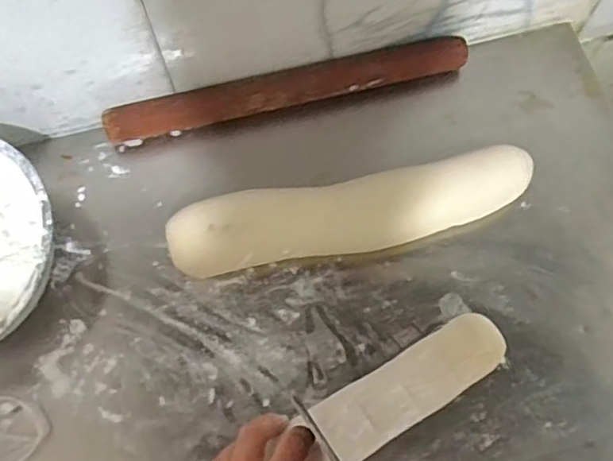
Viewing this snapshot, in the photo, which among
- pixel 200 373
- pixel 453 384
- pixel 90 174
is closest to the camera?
pixel 453 384

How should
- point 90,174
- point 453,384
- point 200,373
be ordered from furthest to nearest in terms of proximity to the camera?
point 90,174 > point 200,373 > point 453,384

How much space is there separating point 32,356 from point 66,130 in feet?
0.735

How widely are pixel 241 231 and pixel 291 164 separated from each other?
114 millimetres

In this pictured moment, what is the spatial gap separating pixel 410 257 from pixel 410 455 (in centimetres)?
17.2

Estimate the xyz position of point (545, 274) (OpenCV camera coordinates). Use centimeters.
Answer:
(21.9, 4.0, 54.9)

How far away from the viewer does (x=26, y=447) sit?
0.501 m

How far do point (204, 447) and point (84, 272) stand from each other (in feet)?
0.633

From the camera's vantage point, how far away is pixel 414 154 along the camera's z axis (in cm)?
58.0

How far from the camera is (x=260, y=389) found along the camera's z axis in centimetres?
52.2

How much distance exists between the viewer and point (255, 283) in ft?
1.798

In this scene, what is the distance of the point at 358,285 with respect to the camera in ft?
1.805

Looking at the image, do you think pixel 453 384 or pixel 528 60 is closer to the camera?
pixel 453 384

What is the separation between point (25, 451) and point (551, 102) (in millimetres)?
580

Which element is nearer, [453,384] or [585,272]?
[453,384]

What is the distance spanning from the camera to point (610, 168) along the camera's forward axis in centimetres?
58.0

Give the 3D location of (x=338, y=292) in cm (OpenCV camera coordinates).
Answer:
(2.9, 5.6, 54.8)

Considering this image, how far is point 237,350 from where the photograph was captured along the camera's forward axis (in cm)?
53.2

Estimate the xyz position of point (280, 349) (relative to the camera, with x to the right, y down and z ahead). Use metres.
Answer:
(-0.023, 0.105, 0.532)

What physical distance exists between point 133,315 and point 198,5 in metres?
0.275

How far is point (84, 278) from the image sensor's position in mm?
554

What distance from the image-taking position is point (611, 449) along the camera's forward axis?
0.500m

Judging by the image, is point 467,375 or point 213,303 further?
point 213,303
